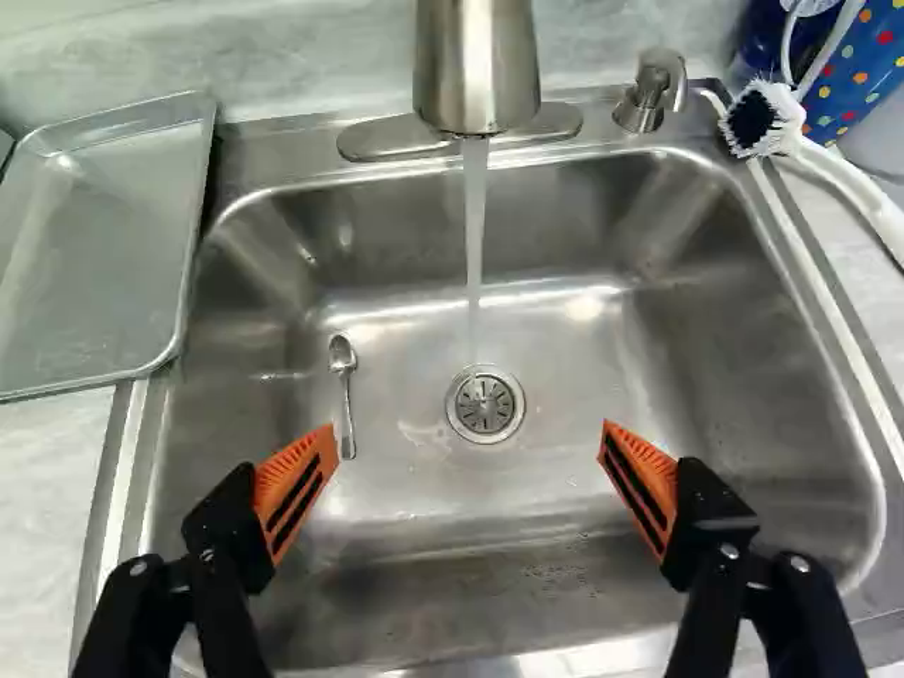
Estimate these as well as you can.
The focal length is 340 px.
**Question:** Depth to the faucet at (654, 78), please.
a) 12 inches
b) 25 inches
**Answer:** a

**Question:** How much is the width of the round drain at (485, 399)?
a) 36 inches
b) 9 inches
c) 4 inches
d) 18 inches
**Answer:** c

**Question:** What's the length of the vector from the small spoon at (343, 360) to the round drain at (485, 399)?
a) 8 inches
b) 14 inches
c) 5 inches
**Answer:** a

